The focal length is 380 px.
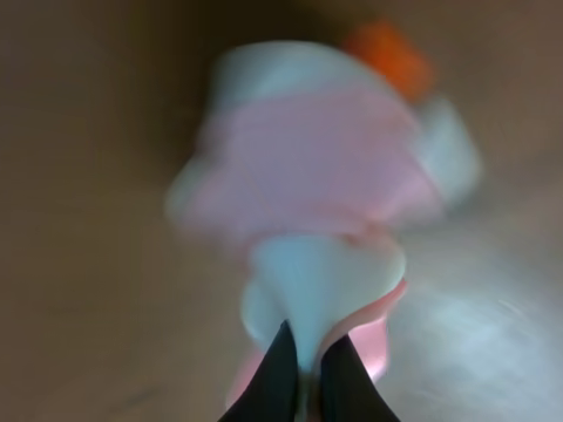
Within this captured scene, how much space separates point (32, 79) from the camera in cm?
14.6

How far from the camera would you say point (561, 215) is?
0.129 metres

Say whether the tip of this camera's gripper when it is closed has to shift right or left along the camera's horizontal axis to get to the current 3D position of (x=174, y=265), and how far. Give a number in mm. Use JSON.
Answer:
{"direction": "left", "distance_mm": 50}

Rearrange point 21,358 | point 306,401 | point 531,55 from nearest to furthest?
point 306,401
point 531,55
point 21,358

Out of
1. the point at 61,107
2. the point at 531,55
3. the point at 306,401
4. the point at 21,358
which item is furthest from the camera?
the point at 21,358

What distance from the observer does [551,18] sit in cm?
11.5

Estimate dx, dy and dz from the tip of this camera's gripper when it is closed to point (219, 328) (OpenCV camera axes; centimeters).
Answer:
(-3.2, 1.5, 6.8)

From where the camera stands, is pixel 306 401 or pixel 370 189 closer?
pixel 306 401

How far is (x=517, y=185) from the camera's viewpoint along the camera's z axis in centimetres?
12.9

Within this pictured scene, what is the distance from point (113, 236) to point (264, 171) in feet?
0.228

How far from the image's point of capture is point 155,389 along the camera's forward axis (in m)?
0.175

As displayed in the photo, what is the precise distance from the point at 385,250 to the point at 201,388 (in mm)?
104

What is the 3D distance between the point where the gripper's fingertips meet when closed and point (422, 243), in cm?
6.8

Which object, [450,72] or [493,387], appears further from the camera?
[493,387]

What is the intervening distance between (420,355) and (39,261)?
16.3 centimetres

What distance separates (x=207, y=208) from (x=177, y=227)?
0.016 metres

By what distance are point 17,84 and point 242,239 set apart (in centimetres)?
10.2

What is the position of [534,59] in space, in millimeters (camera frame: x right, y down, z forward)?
(83, -50, 118)

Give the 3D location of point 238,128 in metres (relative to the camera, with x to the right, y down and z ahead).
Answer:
(-0.015, -0.029, 0.136)

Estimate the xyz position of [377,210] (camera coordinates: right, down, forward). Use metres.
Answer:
(0.035, 0.000, 0.137)

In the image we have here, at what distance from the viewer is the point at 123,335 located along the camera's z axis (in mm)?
170

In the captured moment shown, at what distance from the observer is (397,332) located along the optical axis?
0.150 meters

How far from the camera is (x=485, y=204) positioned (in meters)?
0.132

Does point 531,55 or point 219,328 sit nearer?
point 531,55

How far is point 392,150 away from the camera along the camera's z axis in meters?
0.130

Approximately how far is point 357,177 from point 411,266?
0.134 feet

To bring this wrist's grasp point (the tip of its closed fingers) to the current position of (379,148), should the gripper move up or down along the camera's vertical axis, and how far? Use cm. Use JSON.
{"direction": "up", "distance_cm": 5.6}
